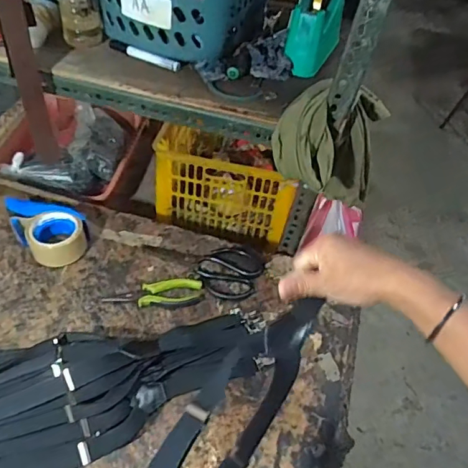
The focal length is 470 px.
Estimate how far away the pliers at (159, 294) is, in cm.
79.6
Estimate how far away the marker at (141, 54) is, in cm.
79.4
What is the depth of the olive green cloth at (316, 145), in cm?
73.7
